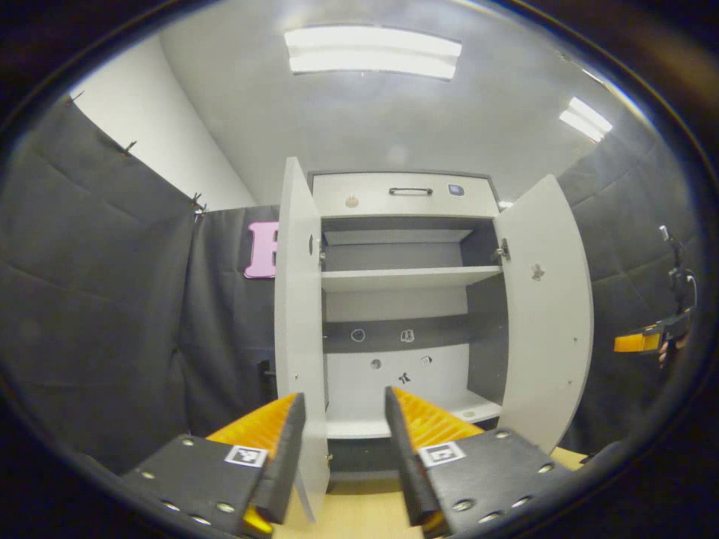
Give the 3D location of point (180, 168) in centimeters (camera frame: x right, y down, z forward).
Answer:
(-135.8, -89.8, 129.4)

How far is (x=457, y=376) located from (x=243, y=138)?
2.703m

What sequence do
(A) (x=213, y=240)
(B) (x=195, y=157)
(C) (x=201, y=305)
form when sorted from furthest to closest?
(B) (x=195, y=157) > (A) (x=213, y=240) > (C) (x=201, y=305)

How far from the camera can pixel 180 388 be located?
0.711 meters

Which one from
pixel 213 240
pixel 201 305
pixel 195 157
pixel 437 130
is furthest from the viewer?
pixel 437 130

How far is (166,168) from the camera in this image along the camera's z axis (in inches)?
44.68

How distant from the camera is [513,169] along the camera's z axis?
225.8cm

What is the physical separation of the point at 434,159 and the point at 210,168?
2303 mm

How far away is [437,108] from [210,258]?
7.210 ft

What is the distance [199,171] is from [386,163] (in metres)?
1.909

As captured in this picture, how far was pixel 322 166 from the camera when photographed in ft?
7.971

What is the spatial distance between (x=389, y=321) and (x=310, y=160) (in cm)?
225.5

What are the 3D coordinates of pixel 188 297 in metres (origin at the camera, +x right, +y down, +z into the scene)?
(-0.837, 0.156, 0.949)

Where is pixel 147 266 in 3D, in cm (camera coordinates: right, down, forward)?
(-91.4, -1.7, 73.6)

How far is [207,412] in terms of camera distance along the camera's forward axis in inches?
29.81

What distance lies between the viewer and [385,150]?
7.238 ft

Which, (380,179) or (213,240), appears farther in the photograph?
(213,240)

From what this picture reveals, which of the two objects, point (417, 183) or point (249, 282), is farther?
point (249, 282)

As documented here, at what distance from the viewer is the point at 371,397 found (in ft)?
2.361

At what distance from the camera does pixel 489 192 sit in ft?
2.143

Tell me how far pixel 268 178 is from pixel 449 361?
2.823m

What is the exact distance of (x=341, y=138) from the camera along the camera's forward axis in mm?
2038

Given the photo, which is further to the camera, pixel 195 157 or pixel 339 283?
pixel 195 157
